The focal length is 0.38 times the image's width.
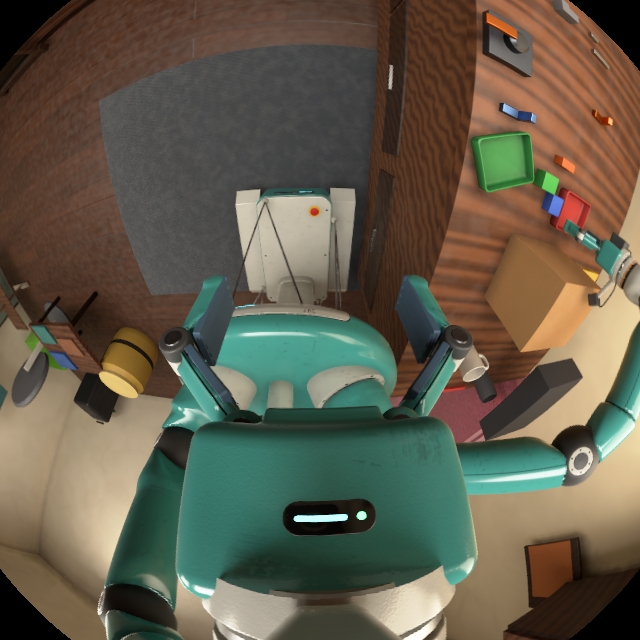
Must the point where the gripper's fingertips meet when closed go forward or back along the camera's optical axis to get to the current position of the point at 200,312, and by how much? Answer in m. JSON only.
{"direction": "back", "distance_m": 0.034}

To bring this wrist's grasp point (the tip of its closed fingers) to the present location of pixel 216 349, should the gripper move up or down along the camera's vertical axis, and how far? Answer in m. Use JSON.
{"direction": "down", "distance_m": 0.031}

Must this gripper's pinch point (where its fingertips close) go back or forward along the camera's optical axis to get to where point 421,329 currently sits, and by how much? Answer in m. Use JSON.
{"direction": "back", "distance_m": 0.027}

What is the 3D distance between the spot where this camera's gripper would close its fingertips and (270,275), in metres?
1.00

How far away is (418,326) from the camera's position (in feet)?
0.37

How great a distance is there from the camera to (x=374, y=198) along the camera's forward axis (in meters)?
0.91

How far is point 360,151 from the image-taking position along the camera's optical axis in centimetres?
89.1

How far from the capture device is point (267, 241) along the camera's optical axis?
0.97 meters

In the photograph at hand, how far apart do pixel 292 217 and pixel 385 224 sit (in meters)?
0.36

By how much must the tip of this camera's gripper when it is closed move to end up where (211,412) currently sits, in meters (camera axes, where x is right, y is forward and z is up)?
(-0.036, -0.059, -0.049)

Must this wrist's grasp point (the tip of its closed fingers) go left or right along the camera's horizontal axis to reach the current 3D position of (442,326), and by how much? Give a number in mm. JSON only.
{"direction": "right", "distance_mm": 58}

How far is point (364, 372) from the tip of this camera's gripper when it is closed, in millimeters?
342

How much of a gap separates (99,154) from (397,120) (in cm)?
146.6

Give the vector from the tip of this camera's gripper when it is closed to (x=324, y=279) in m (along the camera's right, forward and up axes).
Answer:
(0.023, 0.980, 0.170)

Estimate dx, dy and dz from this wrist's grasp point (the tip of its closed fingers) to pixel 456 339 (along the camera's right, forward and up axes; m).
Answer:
(0.060, -0.044, -0.025)

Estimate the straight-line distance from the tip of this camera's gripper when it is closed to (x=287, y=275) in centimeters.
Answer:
98.6

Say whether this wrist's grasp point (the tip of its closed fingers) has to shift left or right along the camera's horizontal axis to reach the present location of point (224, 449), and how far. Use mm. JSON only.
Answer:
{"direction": "left", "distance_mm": 20}

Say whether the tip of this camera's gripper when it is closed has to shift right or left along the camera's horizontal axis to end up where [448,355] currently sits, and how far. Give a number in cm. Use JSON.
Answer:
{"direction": "right", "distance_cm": 5.4}

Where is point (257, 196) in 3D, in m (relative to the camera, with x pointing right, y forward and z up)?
(-0.260, 0.905, 0.514)

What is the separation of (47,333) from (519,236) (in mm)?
2576
